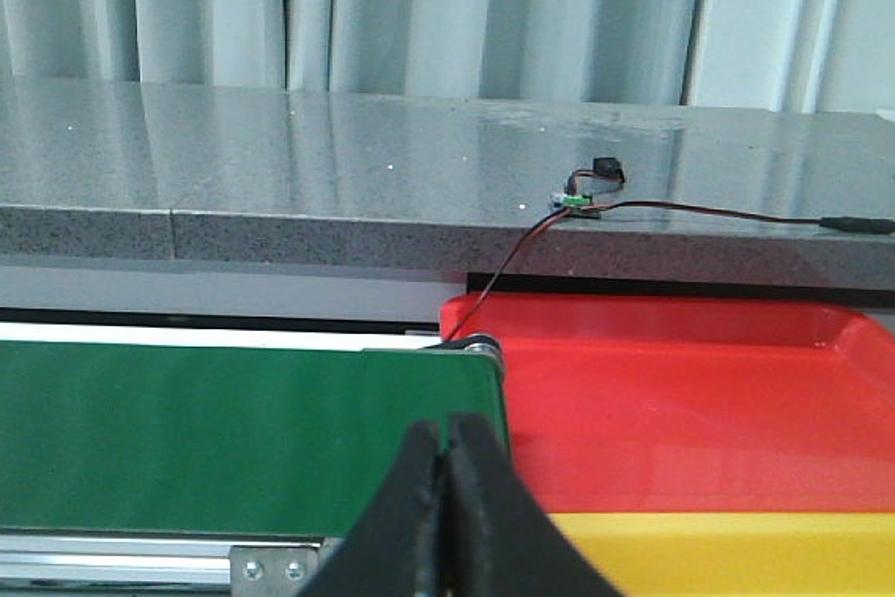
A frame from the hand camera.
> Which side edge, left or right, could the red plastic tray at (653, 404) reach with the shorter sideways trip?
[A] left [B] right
B
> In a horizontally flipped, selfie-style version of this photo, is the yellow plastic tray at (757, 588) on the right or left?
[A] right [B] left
B
